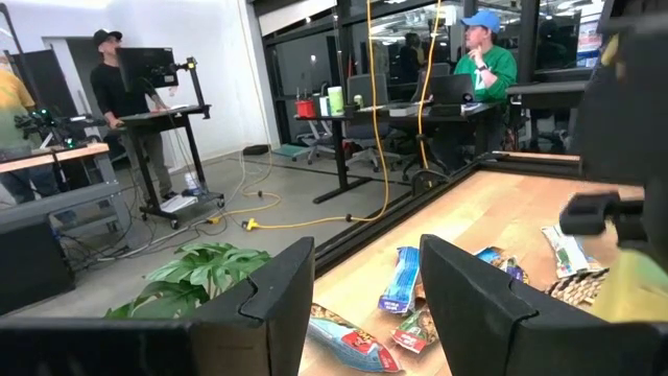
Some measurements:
[INFO] jaw alignment to the plant: left: 0.128 m, down: 0.107 m
[INFO] the plant z distance from camera: 0.280 m
